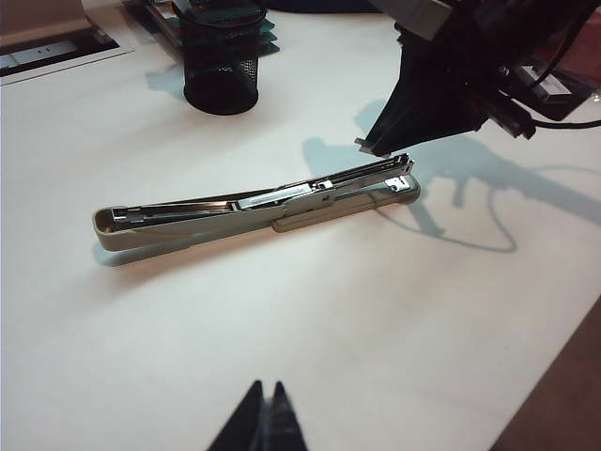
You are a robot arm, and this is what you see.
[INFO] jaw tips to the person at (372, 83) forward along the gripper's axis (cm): not found
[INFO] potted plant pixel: not found
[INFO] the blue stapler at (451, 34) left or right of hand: not in frame
